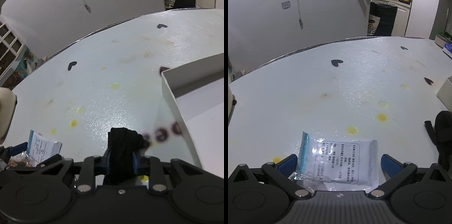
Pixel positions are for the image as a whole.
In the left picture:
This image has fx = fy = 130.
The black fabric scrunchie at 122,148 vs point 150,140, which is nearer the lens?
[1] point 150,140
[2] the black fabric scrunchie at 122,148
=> 2
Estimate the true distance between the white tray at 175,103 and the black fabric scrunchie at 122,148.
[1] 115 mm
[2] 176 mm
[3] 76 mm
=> 3
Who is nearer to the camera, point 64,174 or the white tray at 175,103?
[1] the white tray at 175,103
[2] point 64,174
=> 2
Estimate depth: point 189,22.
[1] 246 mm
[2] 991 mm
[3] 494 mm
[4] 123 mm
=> 1
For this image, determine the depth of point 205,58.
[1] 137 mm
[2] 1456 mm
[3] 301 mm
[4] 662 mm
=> 1
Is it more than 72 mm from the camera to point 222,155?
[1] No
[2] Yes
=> 2
